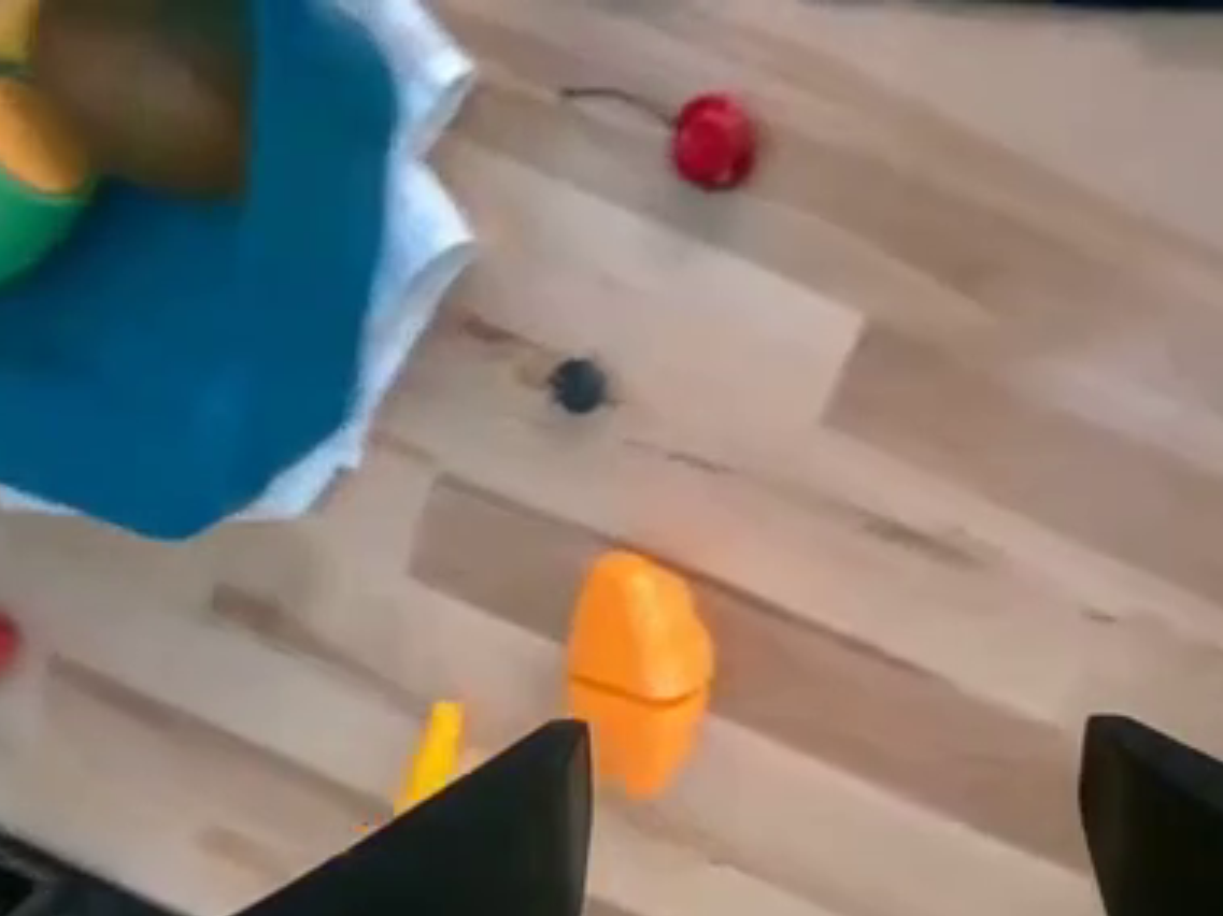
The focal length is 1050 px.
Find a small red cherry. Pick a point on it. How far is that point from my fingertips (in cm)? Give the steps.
Where the fingertips would meet: pixel (850, 762), depth: about 10.9 cm
Small red cherry: pixel (711, 127), depth: about 25.3 cm
Forward = object depth - fingertip depth = 25.3 - 10.9 = 14.4 cm
Right of the fingertips: about -2.0 cm
Down from the fingertips: about -12.9 cm
Distance = sqrt(forward^2 + right^2 + down^2) = sqrt(14.4^2 + (-2.0)^2 + (-12.9)^2) = 19.4 cm
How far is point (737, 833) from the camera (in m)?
0.343
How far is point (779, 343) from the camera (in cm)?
28.4
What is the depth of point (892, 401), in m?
0.283
